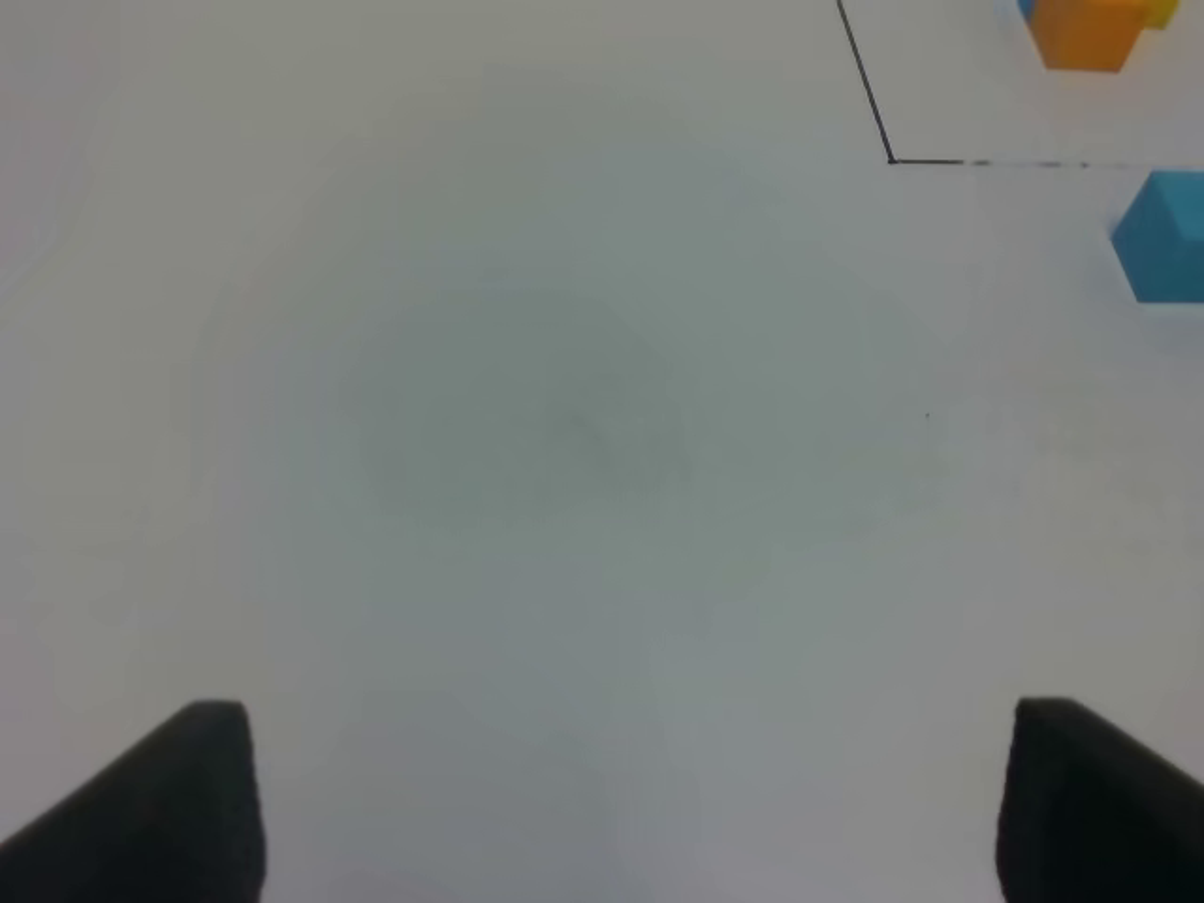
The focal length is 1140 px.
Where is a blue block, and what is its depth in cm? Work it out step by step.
Pixel: (1159, 234)
Edges: (1157, 174), (1157, 301)
Size in pixels = 301 − 174 = 127 px
True size ≈ 5.2 cm
Distance = focal length × true size ÷ size in pixels = 1140 × 5.2 ÷ 127 = 46.7 cm
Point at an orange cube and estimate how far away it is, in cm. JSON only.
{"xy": [1088, 36], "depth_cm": 55.5}
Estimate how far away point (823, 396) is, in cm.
44.1
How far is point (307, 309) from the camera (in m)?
0.438
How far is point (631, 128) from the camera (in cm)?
51.3
